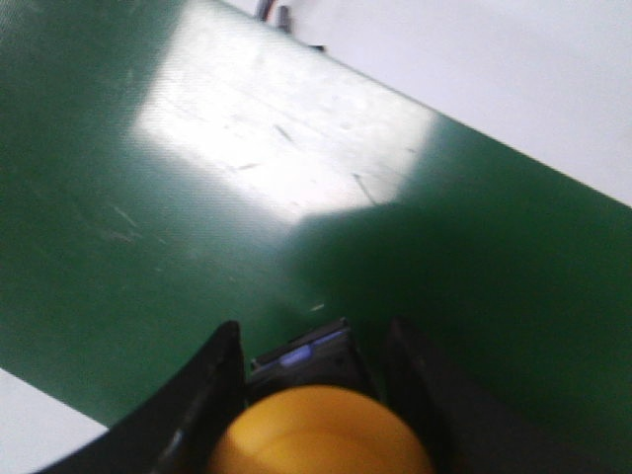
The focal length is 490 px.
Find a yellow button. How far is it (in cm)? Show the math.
Position in the image: (314, 429)
Edges: (227, 430), (410, 430)
Apparent span = 410 − 227 = 183 px
Physical span ≈ 3.1 cm
Depth = focal length × physical span / apparent span = 490 × 3.1 / 183 = 8.3 cm
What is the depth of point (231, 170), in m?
0.165
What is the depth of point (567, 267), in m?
0.158
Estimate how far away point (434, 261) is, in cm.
16.1
